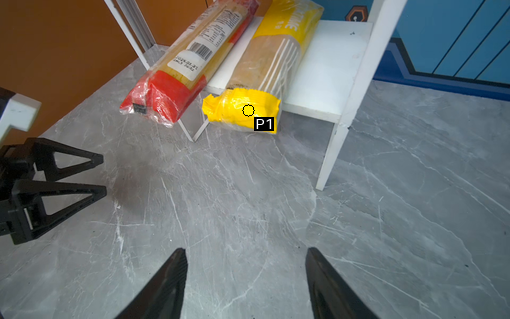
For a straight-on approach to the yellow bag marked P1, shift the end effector 0.2 centimetres to the left and 5.0 centimetres up.
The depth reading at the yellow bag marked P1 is 16.0 centimetres.
